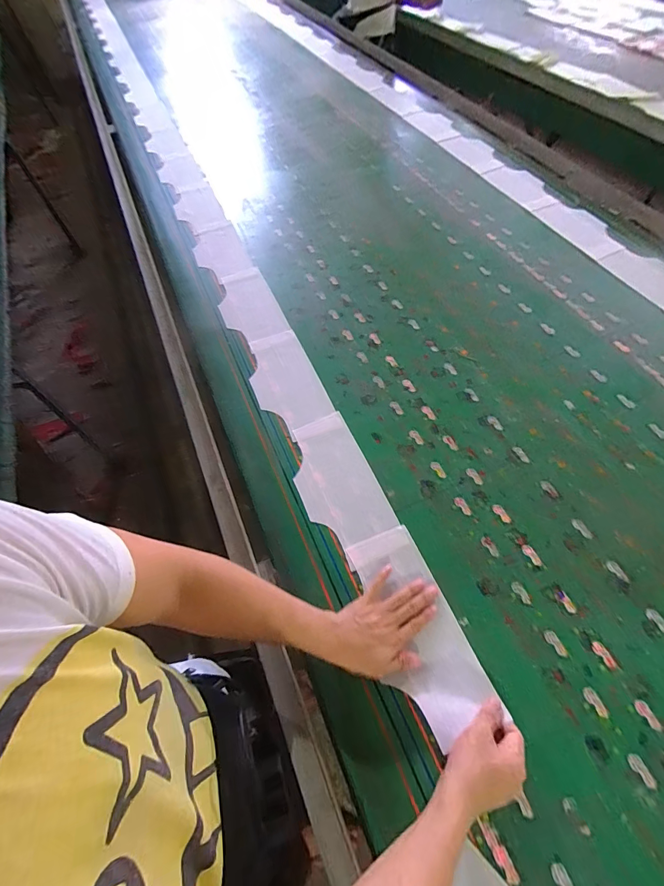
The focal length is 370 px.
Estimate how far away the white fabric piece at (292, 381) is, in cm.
79.9
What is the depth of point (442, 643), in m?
0.54
